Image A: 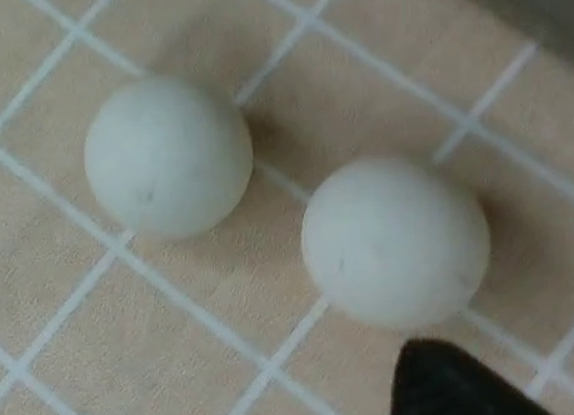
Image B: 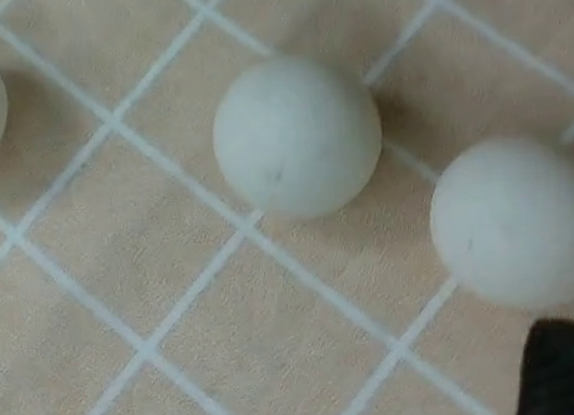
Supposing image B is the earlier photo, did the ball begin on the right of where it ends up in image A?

yes

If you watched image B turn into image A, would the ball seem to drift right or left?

left

